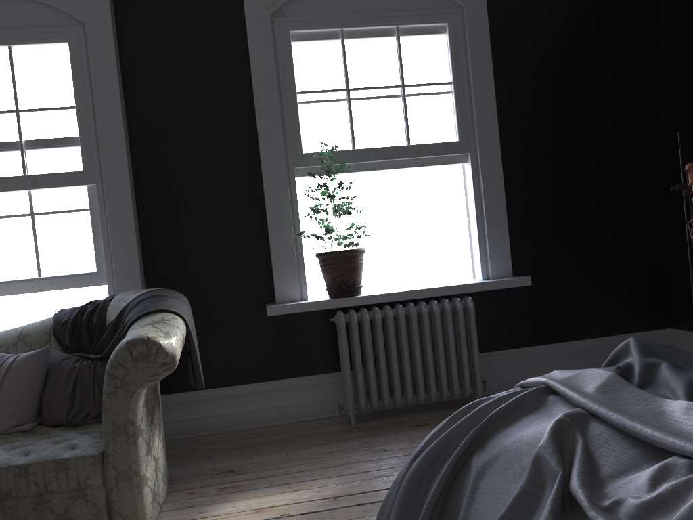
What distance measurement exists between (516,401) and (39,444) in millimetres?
2307

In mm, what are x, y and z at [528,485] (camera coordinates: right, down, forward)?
(465, 544, 1531)

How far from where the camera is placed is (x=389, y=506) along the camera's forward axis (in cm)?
207

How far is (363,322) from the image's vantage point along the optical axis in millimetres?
4276

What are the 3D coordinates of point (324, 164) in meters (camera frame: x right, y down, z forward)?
(-0.16, -0.80, 4.48)

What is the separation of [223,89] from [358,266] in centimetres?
166

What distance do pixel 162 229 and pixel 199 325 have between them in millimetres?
761

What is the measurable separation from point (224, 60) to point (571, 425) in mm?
3781

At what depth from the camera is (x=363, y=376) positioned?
168 inches

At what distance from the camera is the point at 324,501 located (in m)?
3.02

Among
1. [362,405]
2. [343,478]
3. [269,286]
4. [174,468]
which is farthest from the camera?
[269,286]

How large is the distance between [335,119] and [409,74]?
0.68 metres

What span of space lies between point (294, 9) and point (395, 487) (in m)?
3.62

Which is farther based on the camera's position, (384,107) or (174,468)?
(384,107)

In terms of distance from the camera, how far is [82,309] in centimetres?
371

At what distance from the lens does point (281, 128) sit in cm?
440

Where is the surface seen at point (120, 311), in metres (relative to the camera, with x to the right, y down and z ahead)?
(-1.30, 0.23, 3.44)

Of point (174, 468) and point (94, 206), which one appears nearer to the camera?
point (174, 468)

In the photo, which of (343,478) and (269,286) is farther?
(269,286)

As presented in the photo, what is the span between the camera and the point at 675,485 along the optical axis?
125 cm

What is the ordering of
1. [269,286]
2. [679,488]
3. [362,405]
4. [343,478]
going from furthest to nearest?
1. [269,286]
2. [362,405]
3. [343,478]
4. [679,488]

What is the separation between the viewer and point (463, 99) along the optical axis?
4624mm

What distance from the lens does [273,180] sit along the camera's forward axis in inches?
173
